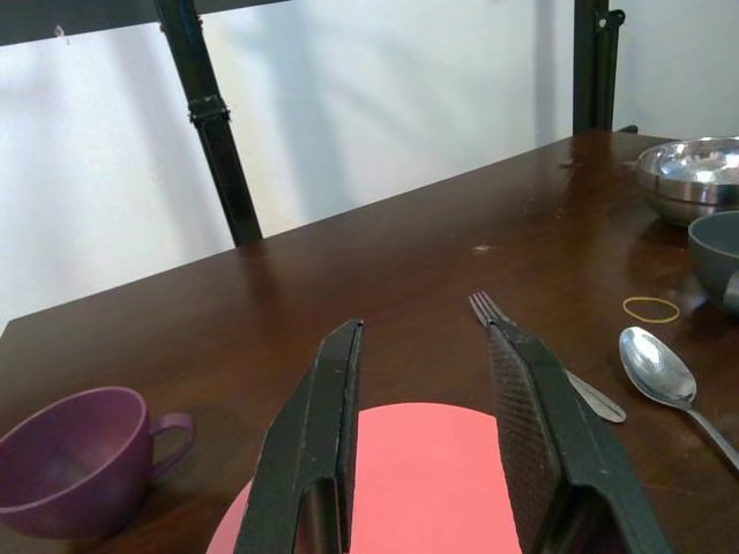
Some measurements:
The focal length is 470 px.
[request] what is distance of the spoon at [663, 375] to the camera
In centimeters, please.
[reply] It's roughly 29.5 cm from the lens.
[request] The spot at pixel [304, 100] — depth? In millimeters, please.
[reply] That's 794 mm.
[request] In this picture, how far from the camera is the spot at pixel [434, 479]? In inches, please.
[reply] I'd say 10.3 in.
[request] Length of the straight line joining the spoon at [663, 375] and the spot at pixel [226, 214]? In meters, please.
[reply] My estimate is 0.644 m.
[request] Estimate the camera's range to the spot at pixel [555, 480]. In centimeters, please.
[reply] Roughly 6.5 cm.
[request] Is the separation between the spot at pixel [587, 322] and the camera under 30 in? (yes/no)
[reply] Yes.
